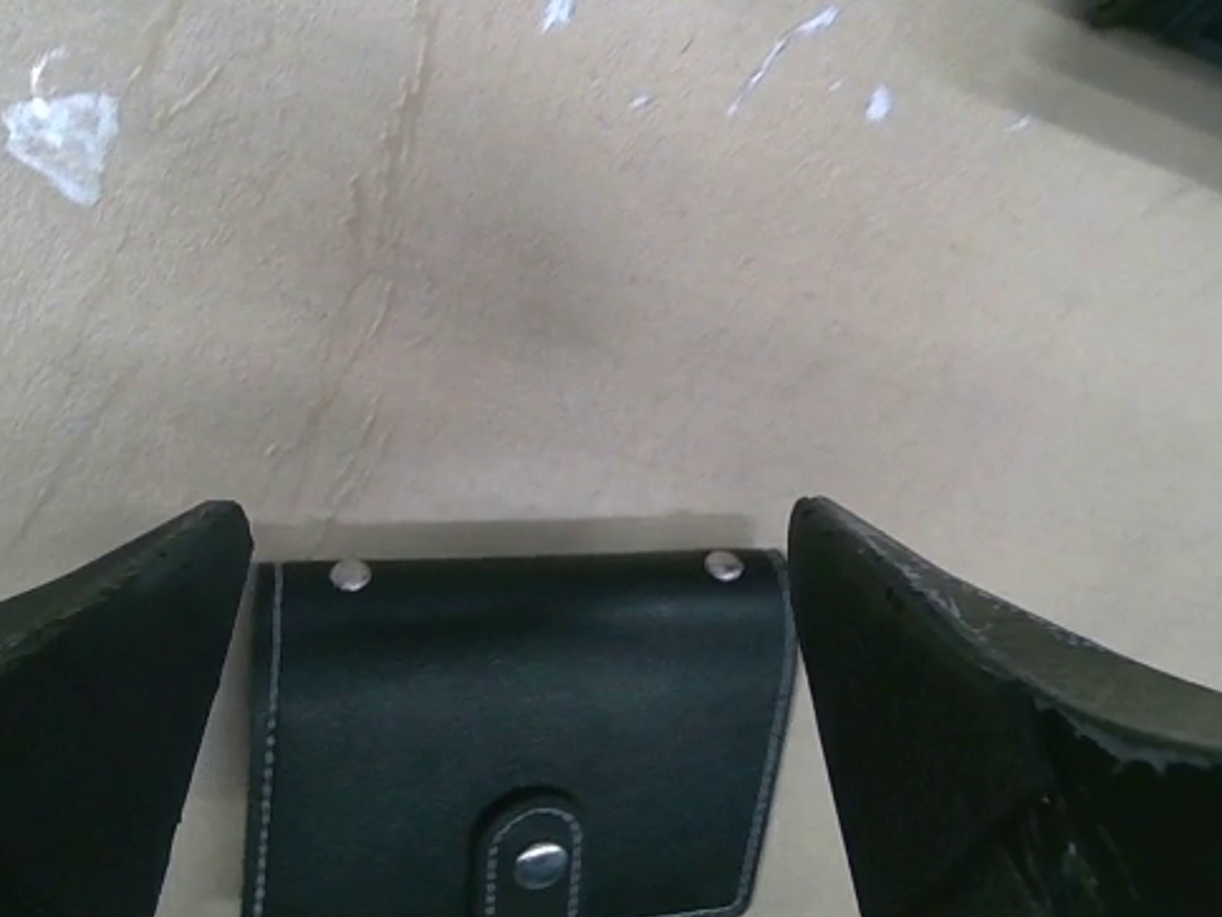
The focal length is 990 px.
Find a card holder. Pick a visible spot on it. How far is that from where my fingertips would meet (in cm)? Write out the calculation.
Where the fingertips would meet: at (513, 522), depth ~ 14.8 cm
Card holder: at (518, 754), depth ~ 17.9 cm
Ahead = object depth - fingertip depth = 17.9 - 14.8 = 3.1 cm
Right of the fingertips ~ -0.1 cm
Down from the fingertips ~ 4.8 cm
Straight-line distance = sqrt(ahead**2 + right**2 + down**2) = sqrt(3.1**2 + (-0.1)**2 + 4.8**2) = 5.7 cm
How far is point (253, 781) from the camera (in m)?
0.166
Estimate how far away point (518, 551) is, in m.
0.193
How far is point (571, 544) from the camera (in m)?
0.197
